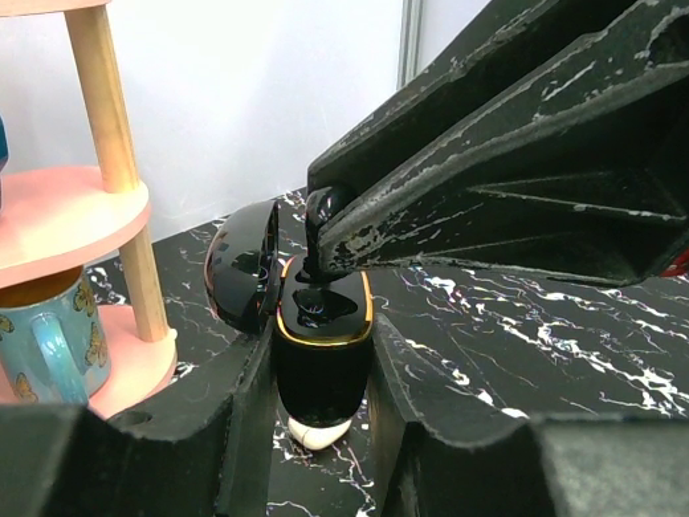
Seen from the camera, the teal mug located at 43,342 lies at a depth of 14.7 inches.
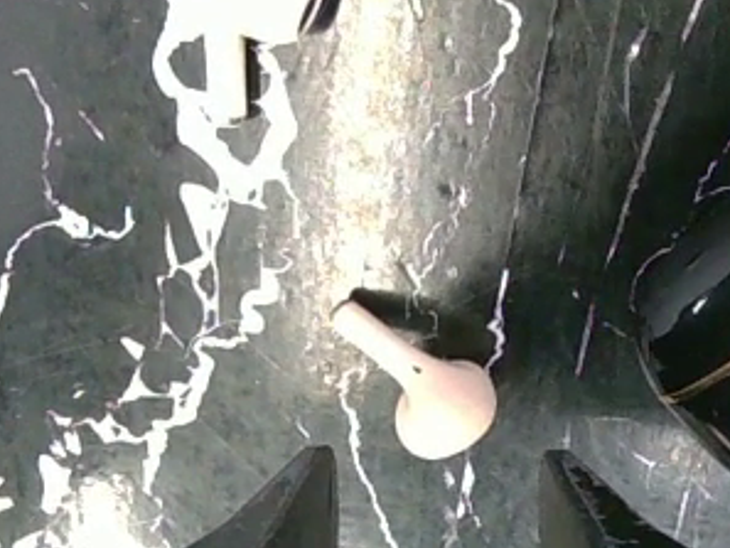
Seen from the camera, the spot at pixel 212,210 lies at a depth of 6.7 inches.
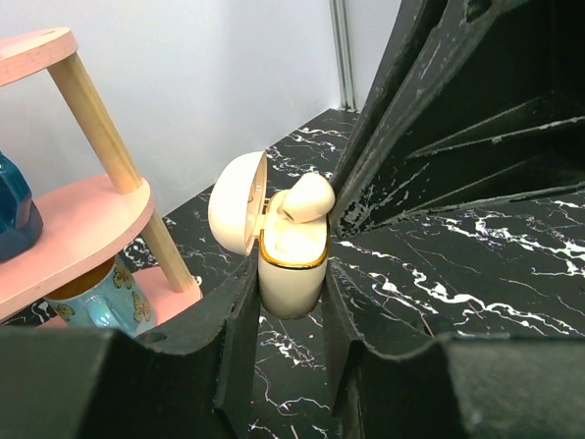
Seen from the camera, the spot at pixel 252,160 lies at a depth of 5.5 inches.
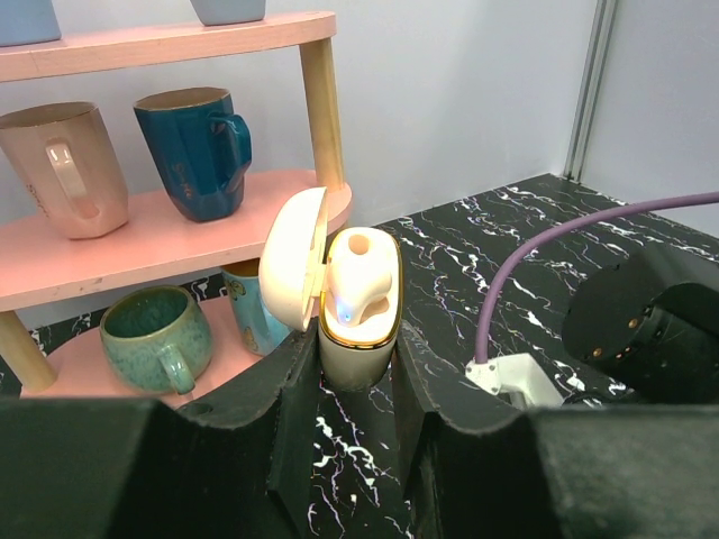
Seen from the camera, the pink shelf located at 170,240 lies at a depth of 15.9 inches.
